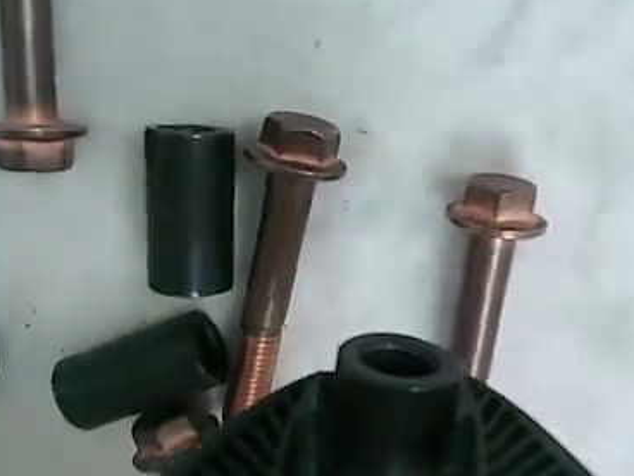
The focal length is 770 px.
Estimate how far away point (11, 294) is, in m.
0.172
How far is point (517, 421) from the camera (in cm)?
11.5
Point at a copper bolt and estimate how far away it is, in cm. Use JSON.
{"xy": [495, 207], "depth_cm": 14.4}
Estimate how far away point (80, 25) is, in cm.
15.2
